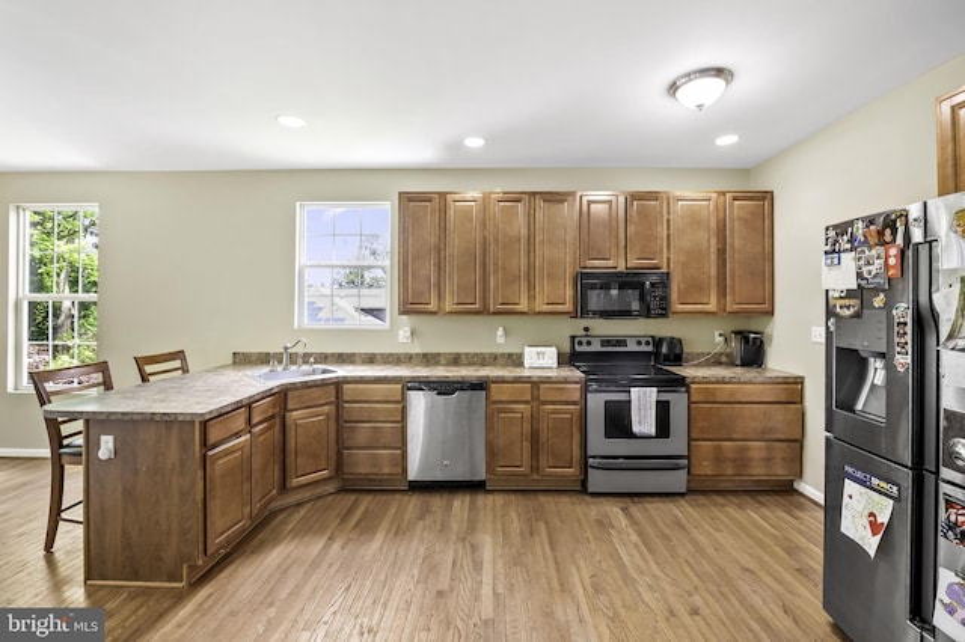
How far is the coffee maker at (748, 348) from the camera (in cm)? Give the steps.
Opposite edges: (748, 330), (748, 367)
Physical size ≈ 31.6 cm
Apparent size = 367 − 330 = 37 px
Focal length ≈ 430 px
Depth = focal length × physical size ÷ apparent size = 430 × 31.6 ÷ 37 = 367.2 cm
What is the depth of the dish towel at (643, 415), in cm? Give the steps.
Opposite edges: (643, 387), (643, 437)
Physical size ≈ 36.7 cm
Apparent size = 437 − 387 = 50 px
Depth = focal length × physical size ÷ apparent size = 430 × 36.7 ÷ 50 = 315.6 cm
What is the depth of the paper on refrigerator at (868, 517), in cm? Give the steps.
Opposite edges: (893, 484), (865, 552)
Physical size ≈ 27.7 cm
Apparent size = √((893 − 865)² + (552 − 484)²) = 74 px
Depth = focal length × physical size ÷ apparent size = 430 × 27.7 ÷ 74 = 161.0 cm
